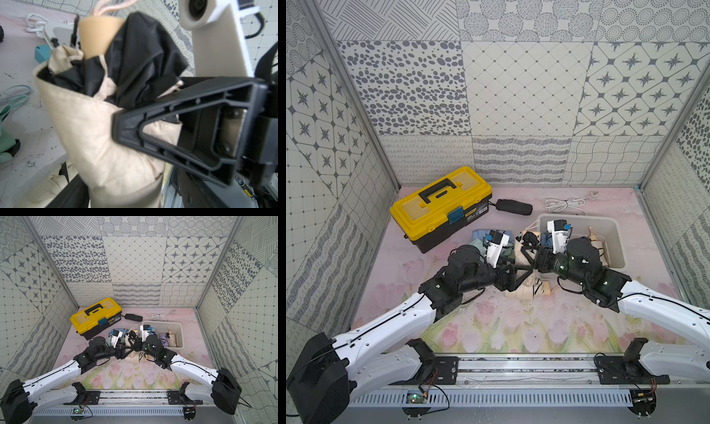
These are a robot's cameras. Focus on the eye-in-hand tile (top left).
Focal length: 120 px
- Up/down (gripper camera) from the gripper's centerline to the beige umbrella located at (x=97, y=139): Up
- lateral gap from the jaws to the beige umbrella located at (x=97, y=139): 0.020m left
